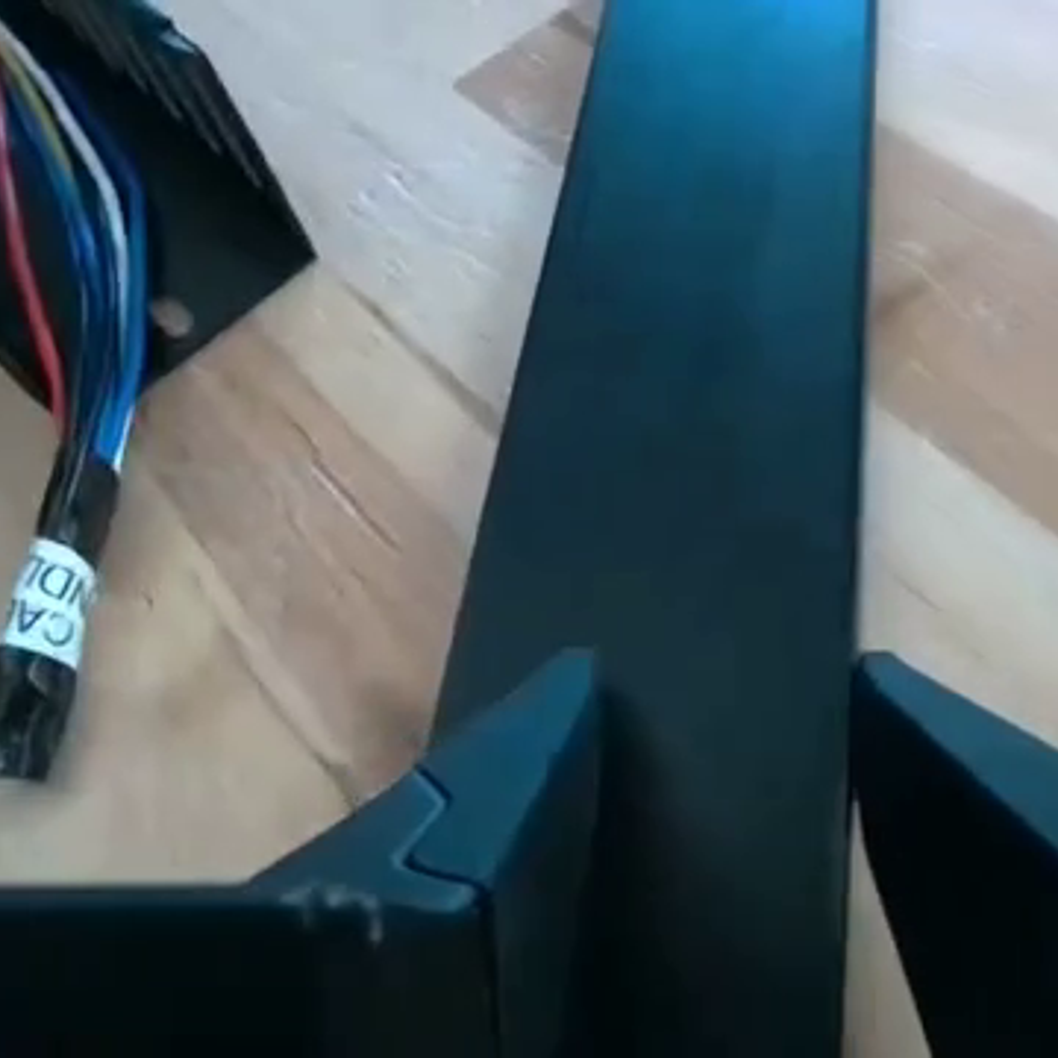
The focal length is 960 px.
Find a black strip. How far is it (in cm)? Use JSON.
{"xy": [662, 556], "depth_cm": 12.3}
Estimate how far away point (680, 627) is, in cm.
11.8
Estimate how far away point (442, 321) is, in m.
0.162
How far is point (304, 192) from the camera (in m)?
0.185
